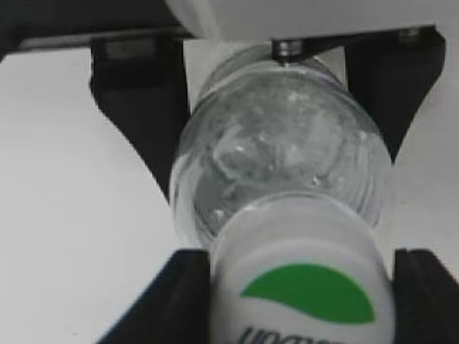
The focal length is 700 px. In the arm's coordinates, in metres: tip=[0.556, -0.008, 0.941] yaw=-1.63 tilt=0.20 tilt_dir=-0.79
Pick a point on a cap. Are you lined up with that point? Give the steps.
Cap: pixel (300, 326)
Where the gripper would land: (303, 304)
Error right in the picture ≈ -0.002 m
Error up in the picture ≈ 0.002 m
Picture right, in the arm's axes = (cos(yaw), sin(yaw)) = (cos(-1.63), sin(-1.63)) = (-0.059, -0.998)
Picture up, in the arm's axes = (-sin(yaw), cos(yaw)) = (0.998, -0.059)
Move = error right × picture right + error up × picture up = -0.002 × (-0.059, -0.998) + 0.002 × (0.998, -0.059) = (0.002, 0.002) m
Goal = tip + move = (0.556, -0.008) + (0.002, 0.002) = (0.558, -0.006) m
Distance to move = √(0.002² + 0.002²) = 0.003 m
Lined up (within 0.02 m)? 0.003 < 0.02, so yes
